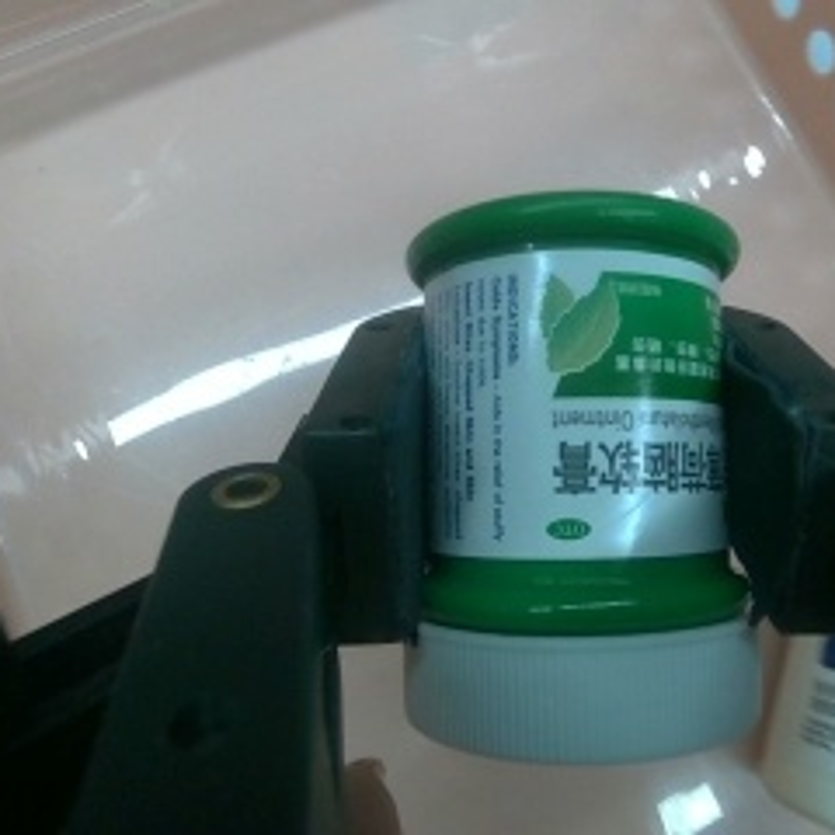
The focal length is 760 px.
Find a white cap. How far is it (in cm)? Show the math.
Location: (516, 697)
Endpoints: (583, 640), (585, 765)
Apparent size = √((585 - 583)² + (765 - 640)²) = 125 px
Actual size ≈ 1.3 cm
Depth = focal length · actual size / apparent size = 760 · 1.3 / 125 = 7.9 cm
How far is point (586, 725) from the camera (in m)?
0.079
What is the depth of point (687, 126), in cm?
17.4
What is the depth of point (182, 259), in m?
0.164
